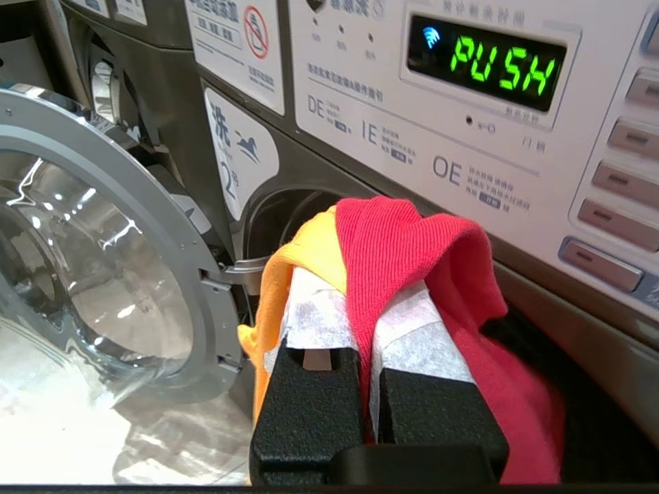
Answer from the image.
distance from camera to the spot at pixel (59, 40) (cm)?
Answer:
About 98.9 cm.
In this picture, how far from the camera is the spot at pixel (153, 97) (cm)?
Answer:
About 60.8 cm.
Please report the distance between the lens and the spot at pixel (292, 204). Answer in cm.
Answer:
About 48.0 cm.
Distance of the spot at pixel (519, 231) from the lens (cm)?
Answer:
About 20.1 cm.
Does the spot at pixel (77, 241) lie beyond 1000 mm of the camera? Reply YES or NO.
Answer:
NO.
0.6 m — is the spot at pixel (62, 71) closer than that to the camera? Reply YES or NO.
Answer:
NO.
